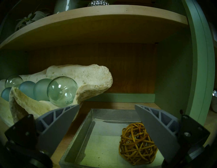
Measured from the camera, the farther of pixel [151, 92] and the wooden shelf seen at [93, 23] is pixel [151, 92].
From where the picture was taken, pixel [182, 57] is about twenty-four centimetres away.
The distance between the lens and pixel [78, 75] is thirty-two centimetres.
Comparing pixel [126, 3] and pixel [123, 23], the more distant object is pixel [126, 3].
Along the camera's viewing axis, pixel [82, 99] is twenty-three centimetres out.
